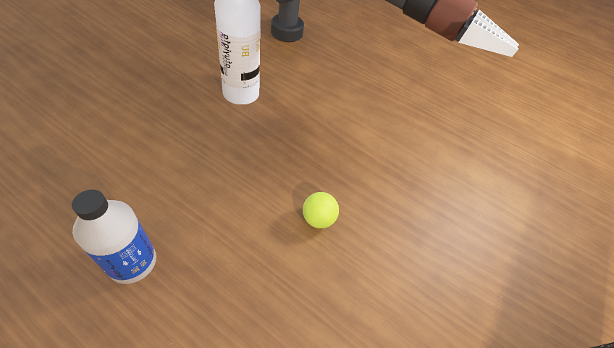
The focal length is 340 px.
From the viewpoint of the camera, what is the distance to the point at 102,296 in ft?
1.452

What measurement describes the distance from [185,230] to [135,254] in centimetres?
10.3

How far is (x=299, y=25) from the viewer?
837 millimetres

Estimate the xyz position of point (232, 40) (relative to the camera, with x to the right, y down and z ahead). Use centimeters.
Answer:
(-12.8, -22.9, 57.7)

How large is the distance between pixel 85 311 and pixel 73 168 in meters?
0.243

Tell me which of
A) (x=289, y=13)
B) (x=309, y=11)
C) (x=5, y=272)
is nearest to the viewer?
(x=5, y=272)

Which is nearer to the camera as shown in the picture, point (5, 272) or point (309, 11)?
point (5, 272)

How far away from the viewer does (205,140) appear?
0.623 metres

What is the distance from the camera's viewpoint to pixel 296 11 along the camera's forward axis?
806 millimetres

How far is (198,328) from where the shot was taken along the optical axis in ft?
1.423

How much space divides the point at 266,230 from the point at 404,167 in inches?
11.52

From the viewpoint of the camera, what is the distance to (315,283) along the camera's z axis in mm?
488

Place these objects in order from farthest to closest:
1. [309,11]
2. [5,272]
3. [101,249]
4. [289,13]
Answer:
[309,11], [289,13], [5,272], [101,249]

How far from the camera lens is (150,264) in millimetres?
463

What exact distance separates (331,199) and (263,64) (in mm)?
416

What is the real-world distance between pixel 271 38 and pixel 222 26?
0.999ft

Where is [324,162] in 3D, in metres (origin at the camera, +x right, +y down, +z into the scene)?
(0.032, -0.022, 0.627)

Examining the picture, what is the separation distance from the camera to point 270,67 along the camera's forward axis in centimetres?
77.6

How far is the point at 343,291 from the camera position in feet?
1.592

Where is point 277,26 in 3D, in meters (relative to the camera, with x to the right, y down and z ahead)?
(-0.071, -0.359, 0.822)

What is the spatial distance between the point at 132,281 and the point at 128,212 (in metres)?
0.120

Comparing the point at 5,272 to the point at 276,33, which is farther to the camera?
the point at 276,33

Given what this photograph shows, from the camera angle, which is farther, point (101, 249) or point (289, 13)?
point (289, 13)
